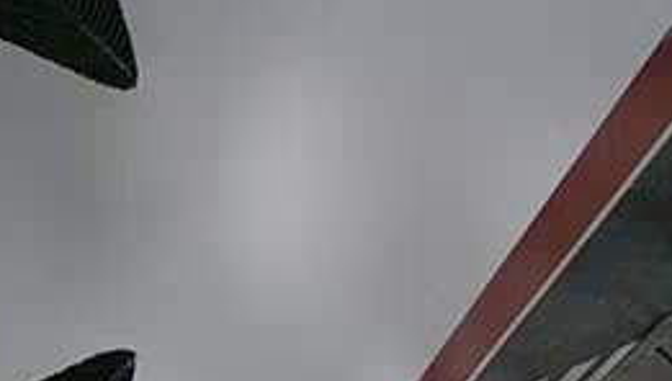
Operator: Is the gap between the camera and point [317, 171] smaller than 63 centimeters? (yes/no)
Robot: yes
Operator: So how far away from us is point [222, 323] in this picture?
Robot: 42.0 centimeters
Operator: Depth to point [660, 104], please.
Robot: 247.1 centimeters
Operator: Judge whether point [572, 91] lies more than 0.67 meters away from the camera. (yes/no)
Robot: no
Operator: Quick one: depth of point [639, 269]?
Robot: 394.7 centimeters
